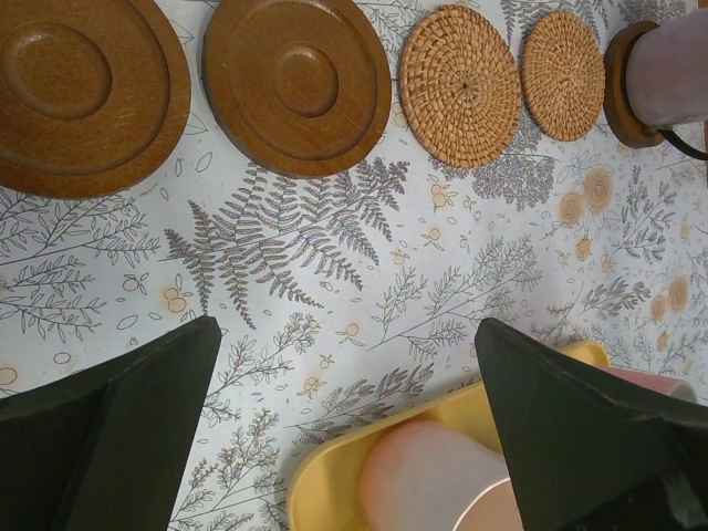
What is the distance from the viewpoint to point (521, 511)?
112 mm

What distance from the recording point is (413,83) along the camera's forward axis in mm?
273

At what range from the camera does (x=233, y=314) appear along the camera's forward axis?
0.780ft

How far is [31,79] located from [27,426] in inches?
7.18

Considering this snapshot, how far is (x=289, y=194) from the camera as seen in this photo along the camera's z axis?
24.7 centimetres

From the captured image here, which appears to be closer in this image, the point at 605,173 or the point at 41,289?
the point at 41,289

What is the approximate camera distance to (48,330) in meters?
0.20

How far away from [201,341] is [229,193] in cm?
11.8

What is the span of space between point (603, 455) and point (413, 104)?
244mm

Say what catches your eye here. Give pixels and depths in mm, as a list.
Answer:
- coaster [620,90]: 365 mm

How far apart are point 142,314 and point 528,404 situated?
0.19 m

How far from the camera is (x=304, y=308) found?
0.843ft

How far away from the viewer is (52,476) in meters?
0.07

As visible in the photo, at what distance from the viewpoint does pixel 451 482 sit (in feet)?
0.73

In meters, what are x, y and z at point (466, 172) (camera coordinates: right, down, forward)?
(0.078, -0.071, 0.306)

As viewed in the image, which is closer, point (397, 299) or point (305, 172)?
point (305, 172)

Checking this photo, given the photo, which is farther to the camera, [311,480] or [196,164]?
[311,480]

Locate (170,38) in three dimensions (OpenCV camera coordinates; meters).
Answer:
(-0.088, -0.111, 0.202)
